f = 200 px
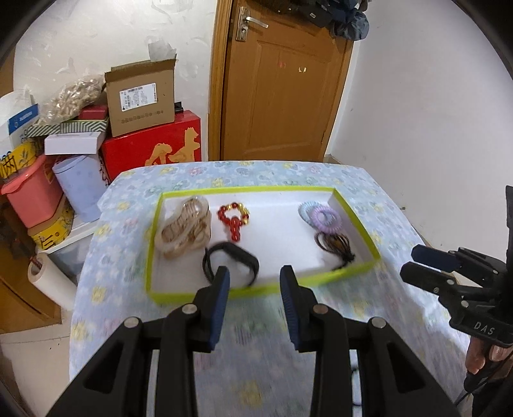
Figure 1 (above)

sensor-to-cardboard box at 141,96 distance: 0.471 m
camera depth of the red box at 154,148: 0.612 m
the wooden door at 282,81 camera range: 0.802 m
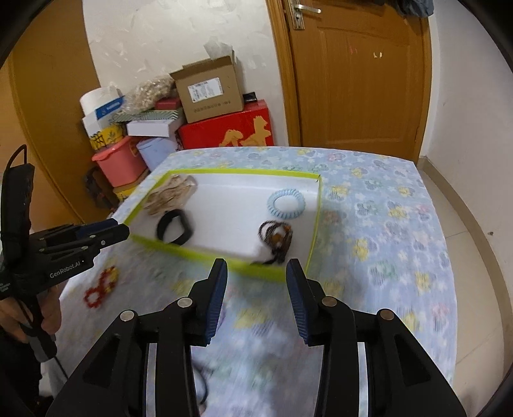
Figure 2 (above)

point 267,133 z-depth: 0.768 m
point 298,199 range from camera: 0.262 m
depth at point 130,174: 0.747 m
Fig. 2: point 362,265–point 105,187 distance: 1.015 m
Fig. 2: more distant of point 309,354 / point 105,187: Point 105,187
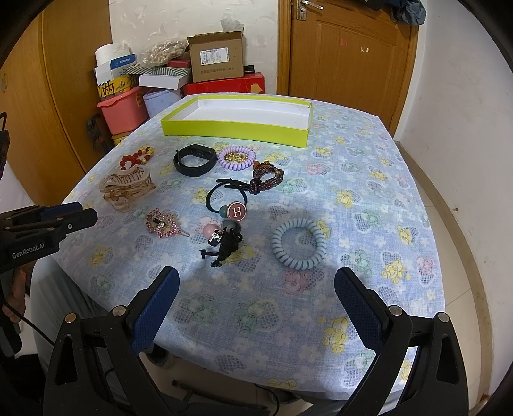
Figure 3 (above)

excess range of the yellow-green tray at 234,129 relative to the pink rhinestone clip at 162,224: 0.100 m
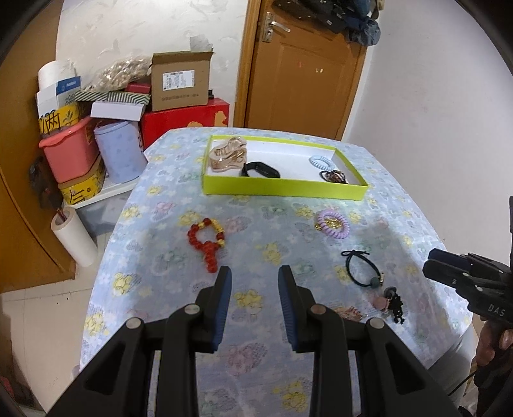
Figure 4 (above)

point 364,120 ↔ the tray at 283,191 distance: 1.382 m
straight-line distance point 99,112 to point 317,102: 1.161 m
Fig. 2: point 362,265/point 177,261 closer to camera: Point 362,265
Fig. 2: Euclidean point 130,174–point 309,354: 0.916 m
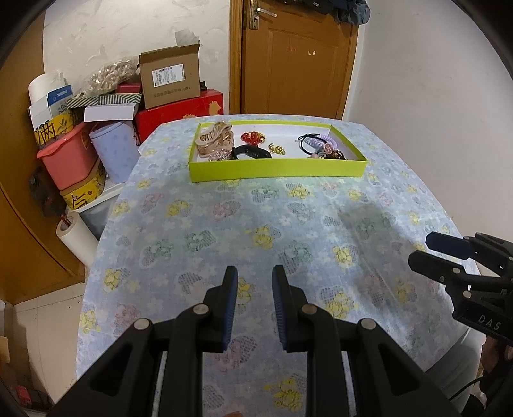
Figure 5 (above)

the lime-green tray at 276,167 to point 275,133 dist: 0.146 m
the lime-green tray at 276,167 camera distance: 0.256 m
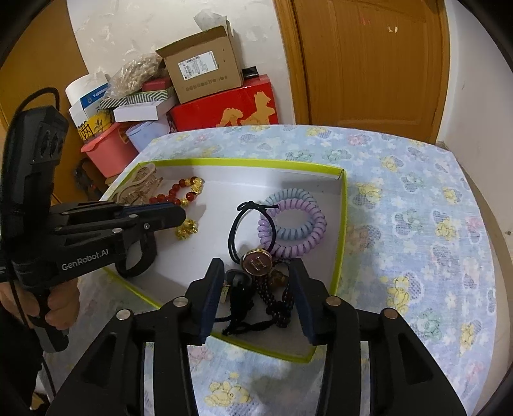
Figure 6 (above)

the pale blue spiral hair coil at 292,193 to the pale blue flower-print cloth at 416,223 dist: 0.124 m
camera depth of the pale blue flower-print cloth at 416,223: 0.134 m
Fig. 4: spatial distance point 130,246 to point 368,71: 1.674 m
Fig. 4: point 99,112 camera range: 0.461 m
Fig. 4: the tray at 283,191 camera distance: 0.283 m
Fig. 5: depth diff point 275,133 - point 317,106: -0.745 m
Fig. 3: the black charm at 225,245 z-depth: 0.168 m
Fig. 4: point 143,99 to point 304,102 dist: 0.898 m
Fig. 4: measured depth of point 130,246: 0.188 m
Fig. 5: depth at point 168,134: 0.373 m
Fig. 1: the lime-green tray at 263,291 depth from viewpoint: 0.183 m
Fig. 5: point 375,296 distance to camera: 0.156 m
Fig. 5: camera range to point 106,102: 0.455 m
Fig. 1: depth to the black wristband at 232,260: 0.223 m
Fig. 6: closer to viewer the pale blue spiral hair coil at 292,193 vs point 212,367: Point 212,367
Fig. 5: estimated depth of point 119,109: 0.477 m
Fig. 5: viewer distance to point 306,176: 0.274 m
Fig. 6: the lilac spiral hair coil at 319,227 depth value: 0.142 m
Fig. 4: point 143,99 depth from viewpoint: 0.551 m
